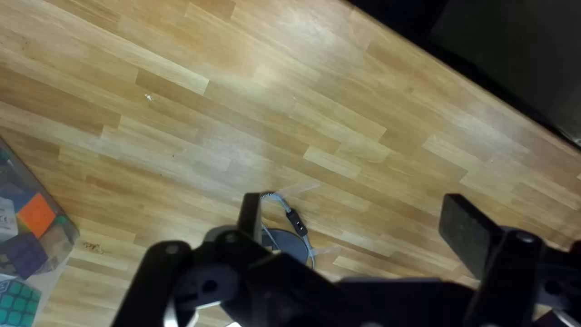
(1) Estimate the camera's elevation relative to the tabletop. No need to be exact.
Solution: ~474 mm
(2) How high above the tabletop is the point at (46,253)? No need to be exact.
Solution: ~74 mm
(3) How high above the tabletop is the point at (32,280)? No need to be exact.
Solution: ~119 mm
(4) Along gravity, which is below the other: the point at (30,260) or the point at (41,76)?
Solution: the point at (41,76)
